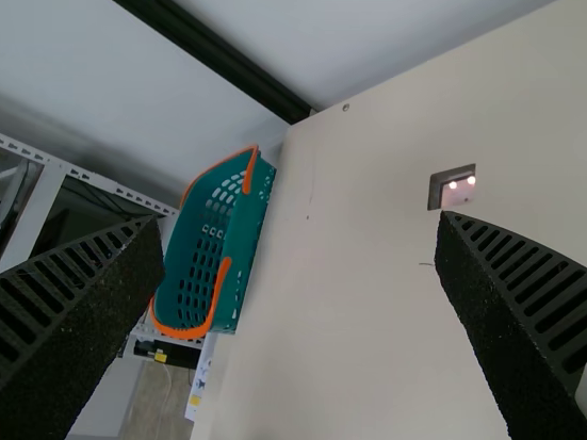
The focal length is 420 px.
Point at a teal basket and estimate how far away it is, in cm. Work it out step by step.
Pixel: (198, 299)
Edges: (187, 339), (234, 155)
Apparent size = √((234 - 187)² + (339 - 155)²) = 190 px
Real size ≈ 38.5 cm
Depth = focal length · real size / apparent size = 420 · 38.5 / 190 = 85.1 cm
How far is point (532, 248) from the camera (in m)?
0.08
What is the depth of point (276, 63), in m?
0.75
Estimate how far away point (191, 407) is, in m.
1.25
